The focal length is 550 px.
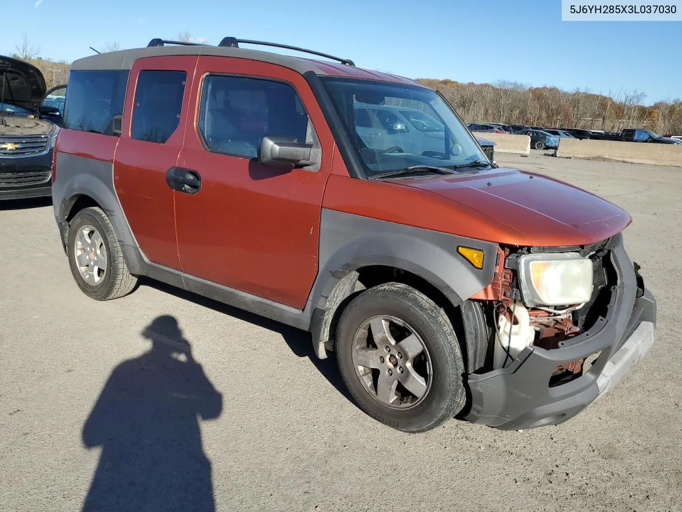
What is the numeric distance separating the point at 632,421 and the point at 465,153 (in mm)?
2112

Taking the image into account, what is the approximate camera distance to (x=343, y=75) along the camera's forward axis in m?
3.69

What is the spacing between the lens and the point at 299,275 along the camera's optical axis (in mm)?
3493

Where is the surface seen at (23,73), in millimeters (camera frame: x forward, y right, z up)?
(9609, -5539, 3171)

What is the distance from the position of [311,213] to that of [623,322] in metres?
1.89

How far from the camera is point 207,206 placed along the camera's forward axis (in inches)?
151

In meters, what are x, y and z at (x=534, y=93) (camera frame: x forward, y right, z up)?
(63.47, 22.17, 18.68)

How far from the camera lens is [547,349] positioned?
2.87 meters

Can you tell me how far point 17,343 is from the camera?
4213 millimetres

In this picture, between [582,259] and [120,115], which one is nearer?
[582,259]

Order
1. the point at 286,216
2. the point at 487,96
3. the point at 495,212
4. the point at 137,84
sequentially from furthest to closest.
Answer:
1. the point at 487,96
2. the point at 137,84
3. the point at 286,216
4. the point at 495,212

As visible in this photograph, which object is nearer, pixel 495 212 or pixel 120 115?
pixel 495 212

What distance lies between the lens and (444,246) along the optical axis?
287 cm

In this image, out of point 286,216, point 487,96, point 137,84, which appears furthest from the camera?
point 487,96

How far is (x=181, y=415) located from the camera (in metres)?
3.32

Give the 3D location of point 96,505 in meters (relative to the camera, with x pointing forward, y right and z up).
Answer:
(2.57, -1.14, -1.16)

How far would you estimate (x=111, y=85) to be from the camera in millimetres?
4698

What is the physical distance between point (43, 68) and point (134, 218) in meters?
45.4

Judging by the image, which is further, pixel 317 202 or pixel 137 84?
pixel 137 84

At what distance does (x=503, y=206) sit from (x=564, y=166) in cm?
2110

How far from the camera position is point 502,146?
30459mm

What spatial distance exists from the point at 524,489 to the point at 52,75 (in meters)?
46.3

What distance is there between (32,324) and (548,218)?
4.09 metres
